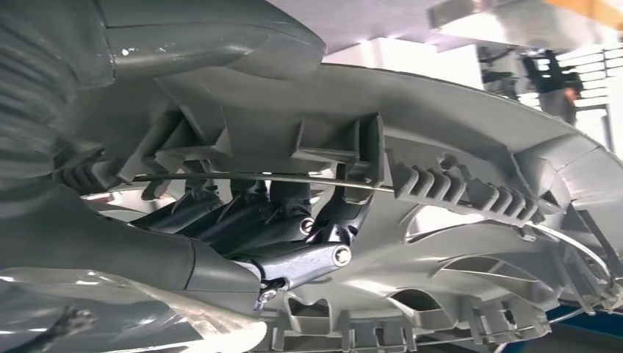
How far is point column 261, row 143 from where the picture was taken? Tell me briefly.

Approximately 12.3 centimeters.

